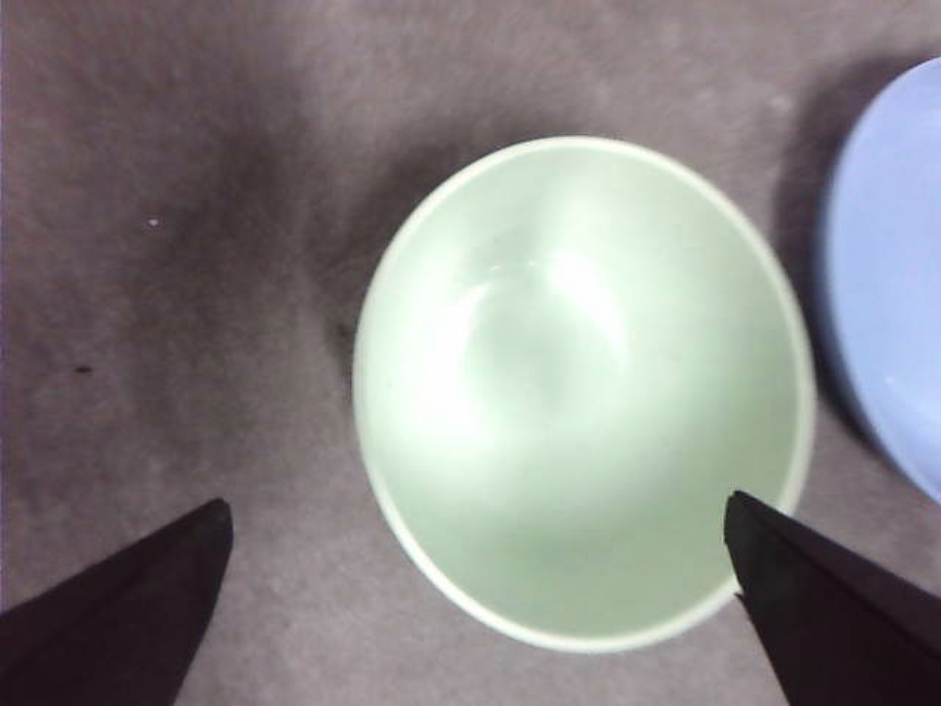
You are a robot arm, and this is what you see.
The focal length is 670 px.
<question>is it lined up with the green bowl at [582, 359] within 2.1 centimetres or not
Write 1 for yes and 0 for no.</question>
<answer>0</answer>
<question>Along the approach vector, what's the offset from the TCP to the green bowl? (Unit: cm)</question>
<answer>approx. 12 centimetres</answer>
